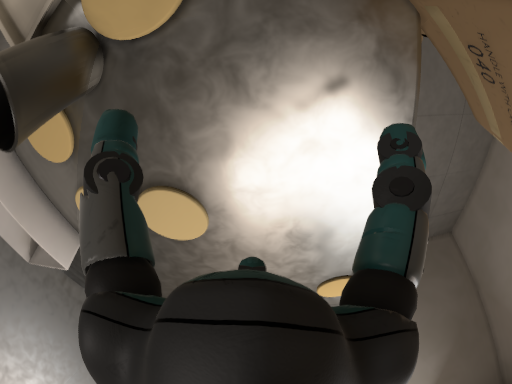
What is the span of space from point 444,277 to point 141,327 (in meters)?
2.390

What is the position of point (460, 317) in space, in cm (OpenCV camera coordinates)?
(173.4, 106.4, 116.5)

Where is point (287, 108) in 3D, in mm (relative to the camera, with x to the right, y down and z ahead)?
(46, -123, 319)

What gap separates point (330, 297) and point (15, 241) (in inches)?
50.34

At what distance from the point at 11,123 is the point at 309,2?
0.440m

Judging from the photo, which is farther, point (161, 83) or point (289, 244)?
point (289, 244)

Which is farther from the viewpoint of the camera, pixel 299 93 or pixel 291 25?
pixel 299 93

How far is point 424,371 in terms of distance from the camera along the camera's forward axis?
0.998 meters

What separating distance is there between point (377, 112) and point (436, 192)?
1.680 meters

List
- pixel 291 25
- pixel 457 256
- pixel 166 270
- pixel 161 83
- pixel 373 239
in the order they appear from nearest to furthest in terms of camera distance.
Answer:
pixel 373 239
pixel 291 25
pixel 161 83
pixel 166 270
pixel 457 256

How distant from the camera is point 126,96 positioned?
0.304 m

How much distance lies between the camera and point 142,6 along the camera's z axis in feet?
0.663

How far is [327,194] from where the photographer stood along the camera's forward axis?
0.432 m

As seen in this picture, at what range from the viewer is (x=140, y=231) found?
0.064 metres

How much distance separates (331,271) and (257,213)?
13.68 inches

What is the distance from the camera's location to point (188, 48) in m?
0.260

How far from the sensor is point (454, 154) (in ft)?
3.871

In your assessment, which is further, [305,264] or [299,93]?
[305,264]

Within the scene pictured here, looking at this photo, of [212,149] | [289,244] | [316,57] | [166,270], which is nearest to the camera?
[316,57]

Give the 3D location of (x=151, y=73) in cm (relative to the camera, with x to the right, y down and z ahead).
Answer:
(-15.4, -17.5, 28.2)

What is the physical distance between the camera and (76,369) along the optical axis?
718 millimetres

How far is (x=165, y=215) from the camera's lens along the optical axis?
469 mm

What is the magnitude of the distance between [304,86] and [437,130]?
135.4 cm
